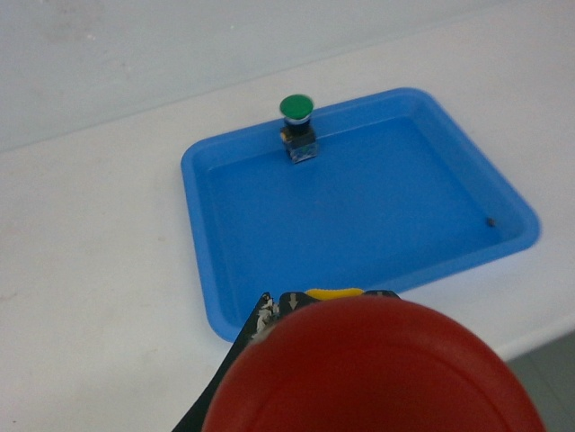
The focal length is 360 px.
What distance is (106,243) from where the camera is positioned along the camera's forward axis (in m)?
0.405

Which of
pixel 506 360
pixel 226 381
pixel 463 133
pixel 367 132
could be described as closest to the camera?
pixel 226 381

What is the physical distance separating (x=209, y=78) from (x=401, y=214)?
372mm

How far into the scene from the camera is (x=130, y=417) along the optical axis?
0.994ft

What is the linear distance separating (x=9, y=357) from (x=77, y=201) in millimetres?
188

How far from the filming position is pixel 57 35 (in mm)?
477

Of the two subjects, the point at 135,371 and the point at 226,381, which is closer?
the point at 226,381

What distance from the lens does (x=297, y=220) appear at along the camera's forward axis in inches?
15.72

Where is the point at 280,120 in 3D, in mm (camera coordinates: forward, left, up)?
(449, 19, 130)

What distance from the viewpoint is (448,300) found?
338mm

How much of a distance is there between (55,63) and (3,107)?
0.321 ft

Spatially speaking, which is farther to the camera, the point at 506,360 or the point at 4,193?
the point at 4,193

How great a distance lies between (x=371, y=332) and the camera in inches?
3.09

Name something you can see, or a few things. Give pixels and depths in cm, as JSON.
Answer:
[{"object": "red button", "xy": [377, 364], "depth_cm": 7.6}]

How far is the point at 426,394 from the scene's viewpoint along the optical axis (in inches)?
2.77

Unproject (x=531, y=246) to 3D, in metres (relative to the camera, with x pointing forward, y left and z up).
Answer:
(0.330, -0.216, -0.020)

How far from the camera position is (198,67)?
550mm

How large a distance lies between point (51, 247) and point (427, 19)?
667mm
